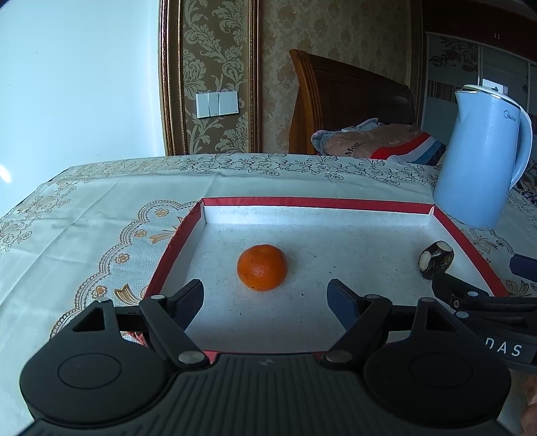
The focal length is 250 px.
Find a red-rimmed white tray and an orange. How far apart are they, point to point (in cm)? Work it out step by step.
Red-rimmed white tray: pixel (368, 244), depth ≈ 27.6 cm
Orange: pixel (261, 265), depth ≈ 20.3 cm
Offset in the image plane ≈ 12.3 cm
Depth offset = 27.6 - 20.3 = 7.3 cm
Distance = sqrt(offset in the image plane^2 + depth offset^2) = sqrt(12.3^2 + 7.3^2) = 14.3 cm
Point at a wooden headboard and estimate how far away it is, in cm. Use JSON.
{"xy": [338, 96], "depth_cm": 119.8}
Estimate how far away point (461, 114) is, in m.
0.294
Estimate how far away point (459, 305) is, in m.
0.108
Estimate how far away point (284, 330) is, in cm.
18.5
